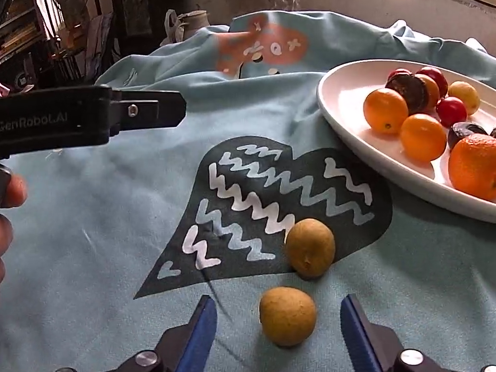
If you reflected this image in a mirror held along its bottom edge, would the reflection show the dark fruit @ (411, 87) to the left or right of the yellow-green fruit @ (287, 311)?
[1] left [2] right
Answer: [2] right
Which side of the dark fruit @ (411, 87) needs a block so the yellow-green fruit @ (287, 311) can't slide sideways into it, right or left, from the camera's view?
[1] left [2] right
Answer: [1] left
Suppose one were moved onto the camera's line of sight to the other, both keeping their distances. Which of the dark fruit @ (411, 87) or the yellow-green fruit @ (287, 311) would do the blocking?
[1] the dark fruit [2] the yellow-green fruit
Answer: [2] the yellow-green fruit
